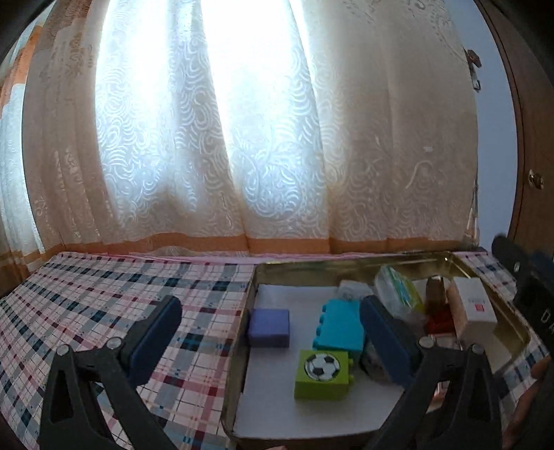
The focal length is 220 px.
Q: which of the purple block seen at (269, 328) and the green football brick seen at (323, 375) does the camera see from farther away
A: the purple block
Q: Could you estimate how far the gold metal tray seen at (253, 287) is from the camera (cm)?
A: 22.8 centimetres
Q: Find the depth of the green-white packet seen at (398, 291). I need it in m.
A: 0.180 metres
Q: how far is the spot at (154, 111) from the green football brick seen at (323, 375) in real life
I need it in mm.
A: 457 millimetres
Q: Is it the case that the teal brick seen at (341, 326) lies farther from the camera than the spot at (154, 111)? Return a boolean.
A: false
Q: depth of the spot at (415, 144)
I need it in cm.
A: 27.0 centimetres
